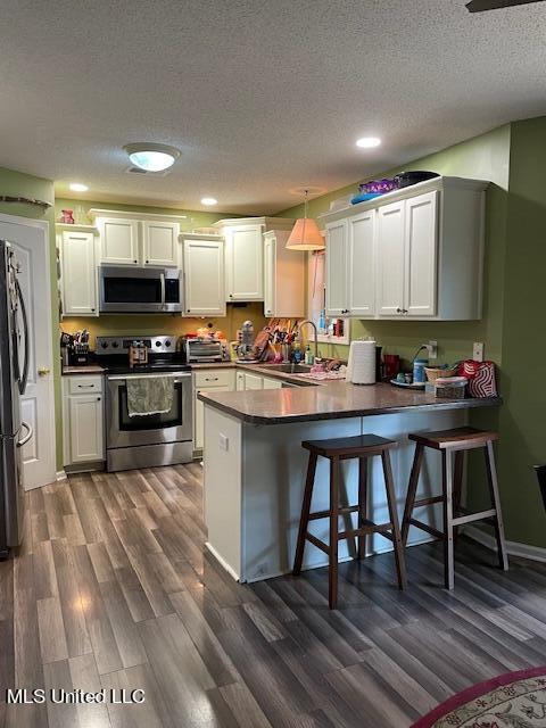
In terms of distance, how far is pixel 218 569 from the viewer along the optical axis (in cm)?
298

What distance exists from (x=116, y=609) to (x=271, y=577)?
2.63 ft

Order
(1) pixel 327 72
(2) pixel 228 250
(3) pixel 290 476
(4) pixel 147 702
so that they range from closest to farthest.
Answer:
1. (4) pixel 147 702
2. (1) pixel 327 72
3. (3) pixel 290 476
4. (2) pixel 228 250

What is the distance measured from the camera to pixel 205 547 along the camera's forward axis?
3264 millimetres

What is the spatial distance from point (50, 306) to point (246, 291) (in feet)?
6.26

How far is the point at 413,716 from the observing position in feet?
6.12

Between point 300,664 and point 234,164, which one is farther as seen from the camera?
point 234,164

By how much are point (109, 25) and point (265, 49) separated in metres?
0.62

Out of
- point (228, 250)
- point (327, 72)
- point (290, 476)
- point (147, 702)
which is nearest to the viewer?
point (147, 702)

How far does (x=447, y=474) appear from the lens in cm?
281

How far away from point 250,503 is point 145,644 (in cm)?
82

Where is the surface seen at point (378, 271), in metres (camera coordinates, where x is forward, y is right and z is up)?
(3.67, 0.72, 0.63)

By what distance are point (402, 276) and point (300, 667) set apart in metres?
2.31

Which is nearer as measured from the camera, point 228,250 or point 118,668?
point 118,668

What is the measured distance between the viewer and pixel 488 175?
3.20 meters

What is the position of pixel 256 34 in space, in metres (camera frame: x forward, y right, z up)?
(2.12, -0.07, 1.30)

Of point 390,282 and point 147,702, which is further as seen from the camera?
point 390,282

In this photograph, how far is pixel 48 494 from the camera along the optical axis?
4.26 meters

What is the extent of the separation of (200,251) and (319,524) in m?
3.31

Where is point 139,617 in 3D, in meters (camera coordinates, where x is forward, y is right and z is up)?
(2.50, -0.62, -1.18)

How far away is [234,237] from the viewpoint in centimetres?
546

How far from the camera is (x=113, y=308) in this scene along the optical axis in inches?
202

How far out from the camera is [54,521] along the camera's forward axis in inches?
145
